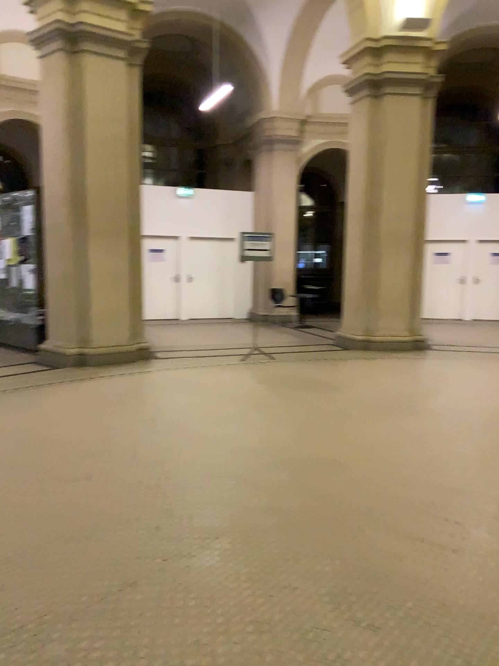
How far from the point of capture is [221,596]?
2.27 metres

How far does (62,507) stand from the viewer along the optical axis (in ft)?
10.0

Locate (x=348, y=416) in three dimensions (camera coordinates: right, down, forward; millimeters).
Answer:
(893, 810, 4930)

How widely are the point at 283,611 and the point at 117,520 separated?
1113 mm

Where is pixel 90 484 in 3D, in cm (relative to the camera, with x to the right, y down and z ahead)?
(-97, 97, 338)

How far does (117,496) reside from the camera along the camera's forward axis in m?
3.21

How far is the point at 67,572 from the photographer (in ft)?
7.95

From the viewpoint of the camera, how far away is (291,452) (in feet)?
13.2

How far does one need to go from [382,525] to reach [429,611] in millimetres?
702

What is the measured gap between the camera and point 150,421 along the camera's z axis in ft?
15.4

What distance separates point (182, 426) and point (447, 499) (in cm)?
218

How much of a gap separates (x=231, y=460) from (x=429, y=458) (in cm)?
142

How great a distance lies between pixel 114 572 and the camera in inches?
95.6

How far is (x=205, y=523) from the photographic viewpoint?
290cm

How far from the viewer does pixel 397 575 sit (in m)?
2.46

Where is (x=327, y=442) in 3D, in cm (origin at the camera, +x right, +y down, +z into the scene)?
(61, 90, 425)
